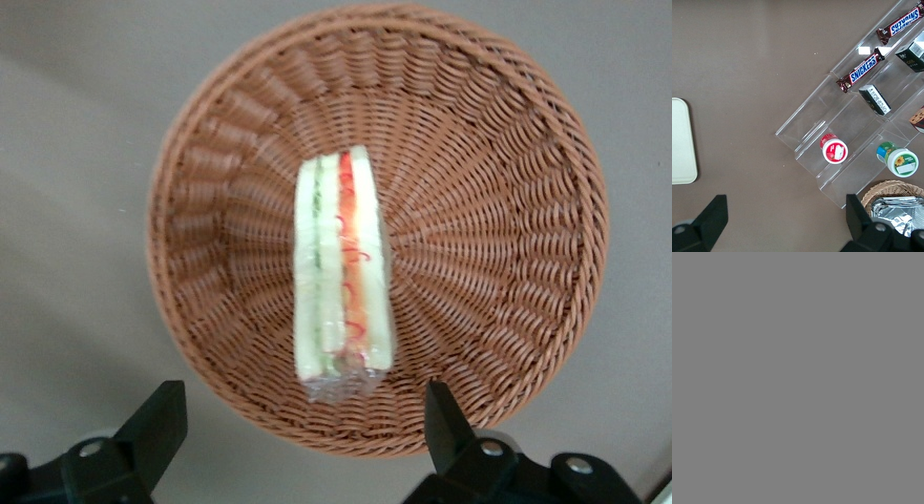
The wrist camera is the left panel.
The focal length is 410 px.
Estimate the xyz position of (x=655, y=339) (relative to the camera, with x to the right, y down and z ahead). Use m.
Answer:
(0.247, 0.064, 0.316)

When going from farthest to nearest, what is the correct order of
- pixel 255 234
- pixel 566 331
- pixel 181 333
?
1. pixel 255 234
2. pixel 181 333
3. pixel 566 331

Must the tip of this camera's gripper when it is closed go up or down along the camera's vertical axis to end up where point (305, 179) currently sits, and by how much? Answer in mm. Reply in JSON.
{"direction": "up", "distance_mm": 99}

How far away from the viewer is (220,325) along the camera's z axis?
30.0cm

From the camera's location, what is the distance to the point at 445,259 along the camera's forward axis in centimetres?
29.7

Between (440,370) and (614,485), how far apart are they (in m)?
0.228

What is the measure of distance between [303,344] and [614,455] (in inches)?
12.01

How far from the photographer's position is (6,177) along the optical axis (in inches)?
12.54

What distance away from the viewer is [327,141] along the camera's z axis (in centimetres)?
28.8

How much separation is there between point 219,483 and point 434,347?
0.752 ft

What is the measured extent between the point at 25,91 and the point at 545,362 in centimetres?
41.9

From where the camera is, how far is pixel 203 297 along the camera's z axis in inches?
11.62

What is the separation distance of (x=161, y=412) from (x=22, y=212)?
0.291 metres

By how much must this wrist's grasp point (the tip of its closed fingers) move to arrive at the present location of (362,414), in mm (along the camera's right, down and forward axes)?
(30, 64, 139)

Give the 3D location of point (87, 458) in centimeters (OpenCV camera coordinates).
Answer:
(-6.2, 5.0, 10.0)

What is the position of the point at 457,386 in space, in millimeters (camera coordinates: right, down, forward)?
(88, 95, 298)

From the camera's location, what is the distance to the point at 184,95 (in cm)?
30.0

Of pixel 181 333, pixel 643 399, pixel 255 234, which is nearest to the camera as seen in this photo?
pixel 181 333

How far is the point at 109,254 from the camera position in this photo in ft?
1.072

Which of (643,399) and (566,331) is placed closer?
(566,331)

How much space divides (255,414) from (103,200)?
0.665ft

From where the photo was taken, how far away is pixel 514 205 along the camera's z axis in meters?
0.291

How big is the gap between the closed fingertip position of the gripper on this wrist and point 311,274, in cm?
6.6

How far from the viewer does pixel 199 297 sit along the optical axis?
0.959 feet

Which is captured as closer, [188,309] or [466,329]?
[188,309]

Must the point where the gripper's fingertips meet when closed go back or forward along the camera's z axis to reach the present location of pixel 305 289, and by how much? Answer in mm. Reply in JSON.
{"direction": "forward", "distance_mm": 47}

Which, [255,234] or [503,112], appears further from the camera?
[255,234]
